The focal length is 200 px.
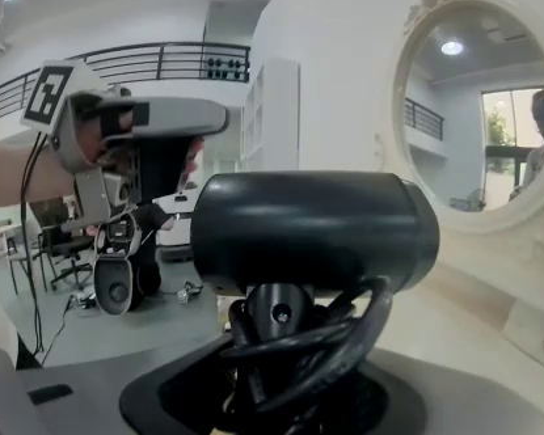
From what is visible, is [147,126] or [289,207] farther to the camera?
[147,126]

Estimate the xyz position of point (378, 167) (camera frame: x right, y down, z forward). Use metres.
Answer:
(0.356, -0.176, 0.623)

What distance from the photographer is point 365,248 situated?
88mm

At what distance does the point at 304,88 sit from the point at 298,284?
4.441 ft

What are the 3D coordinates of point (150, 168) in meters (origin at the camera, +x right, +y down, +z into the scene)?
(-0.113, -0.048, 0.168)

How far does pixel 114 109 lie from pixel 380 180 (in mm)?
199

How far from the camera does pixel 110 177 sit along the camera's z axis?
15.0 cm

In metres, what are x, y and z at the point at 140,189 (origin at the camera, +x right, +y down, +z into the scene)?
(-0.127, -0.030, 0.174)

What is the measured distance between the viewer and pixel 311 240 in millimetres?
86

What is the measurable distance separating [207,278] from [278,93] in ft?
4.620

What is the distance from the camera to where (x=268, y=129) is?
123.7 centimetres

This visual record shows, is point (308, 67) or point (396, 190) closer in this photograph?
point (396, 190)

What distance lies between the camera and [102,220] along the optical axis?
0.156 metres

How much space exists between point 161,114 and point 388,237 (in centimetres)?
17.9

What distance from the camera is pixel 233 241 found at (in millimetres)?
89

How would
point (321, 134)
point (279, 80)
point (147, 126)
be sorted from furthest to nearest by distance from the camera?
point (279, 80) > point (321, 134) > point (147, 126)

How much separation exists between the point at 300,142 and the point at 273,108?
0.284 meters

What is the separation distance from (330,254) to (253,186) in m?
0.049

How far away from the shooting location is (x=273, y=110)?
4.023 feet

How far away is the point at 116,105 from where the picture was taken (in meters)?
0.126

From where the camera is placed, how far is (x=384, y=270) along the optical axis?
9.2 centimetres

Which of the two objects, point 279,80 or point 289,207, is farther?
point 279,80

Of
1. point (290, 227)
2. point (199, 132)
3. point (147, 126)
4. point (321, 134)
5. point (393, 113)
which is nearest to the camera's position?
point (290, 227)
